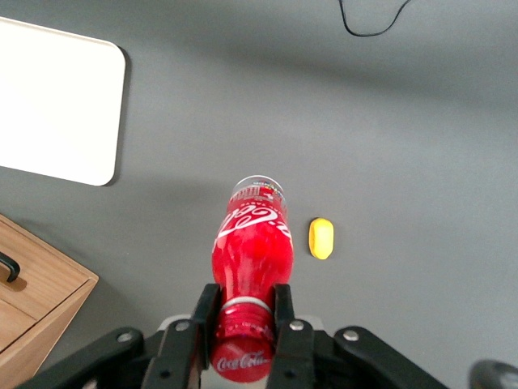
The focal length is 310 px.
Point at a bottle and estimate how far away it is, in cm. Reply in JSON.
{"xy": [252, 251], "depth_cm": 16.1}
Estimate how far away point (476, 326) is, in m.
0.686
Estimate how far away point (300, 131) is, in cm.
58.9
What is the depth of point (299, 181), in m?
0.611
